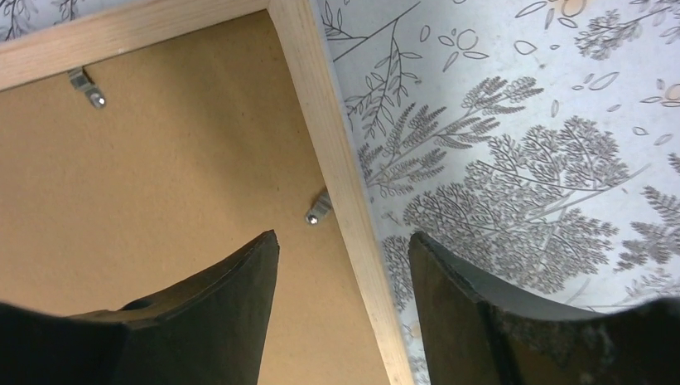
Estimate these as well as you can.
In terms of distance from the camera, by what margin does the spot at (536, 199) exceed the spot at (48, 44)?
Answer: 32 mm
Need depth of the spot at (358, 189) from the camera.
Answer: 162 mm
Find the depth of the spot at (618, 75).
Answer: 149 mm
which of the spot at (444, 367) and the spot at (299, 343) does the camera see from farther away
Answer: the spot at (299, 343)
Depth reading at the spot at (448, 28)?
Answer: 145 mm
how far the spot at (448, 28) from the spot at (299, 343)
Answer: 202 mm
Calculate the distance from the spot at (48, 44) to the spot at (618, 75).
Answer: 238 mm
